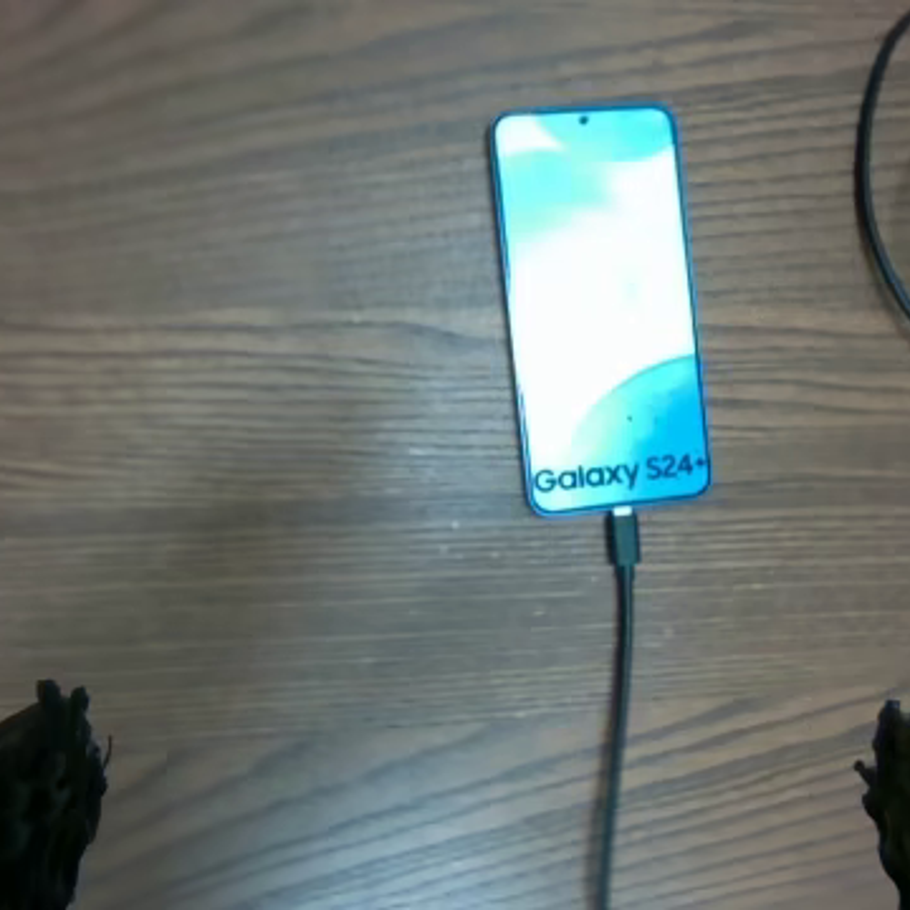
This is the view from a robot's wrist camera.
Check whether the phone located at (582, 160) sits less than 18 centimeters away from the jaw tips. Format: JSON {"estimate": false}
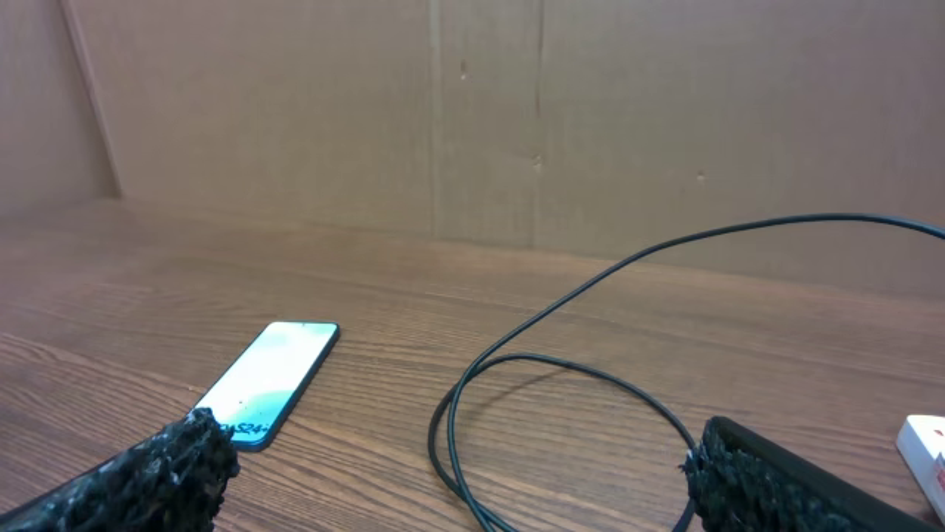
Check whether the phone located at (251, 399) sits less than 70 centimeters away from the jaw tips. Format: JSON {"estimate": true}
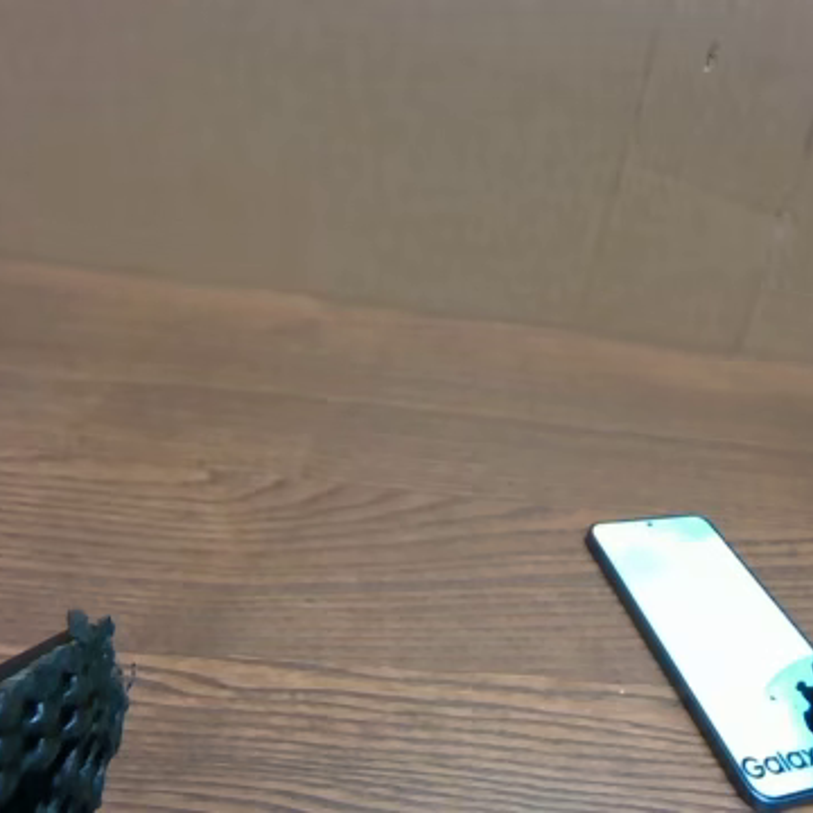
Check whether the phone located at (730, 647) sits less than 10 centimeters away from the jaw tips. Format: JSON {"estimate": false}
